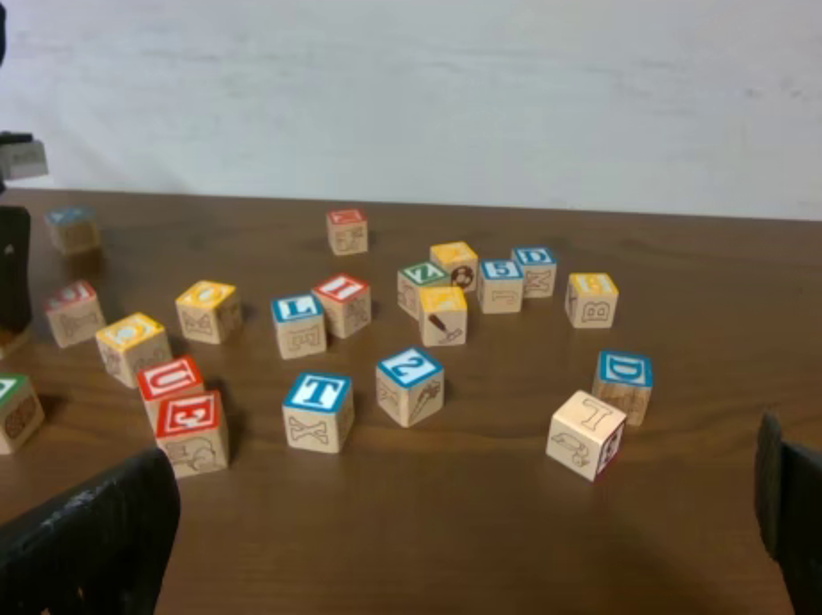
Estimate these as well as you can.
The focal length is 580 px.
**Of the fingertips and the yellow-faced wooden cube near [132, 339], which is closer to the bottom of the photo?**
the fingertips

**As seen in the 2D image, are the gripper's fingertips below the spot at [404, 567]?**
no

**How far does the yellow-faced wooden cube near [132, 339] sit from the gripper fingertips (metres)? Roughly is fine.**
0.32

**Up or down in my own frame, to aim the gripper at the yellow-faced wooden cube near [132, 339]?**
down

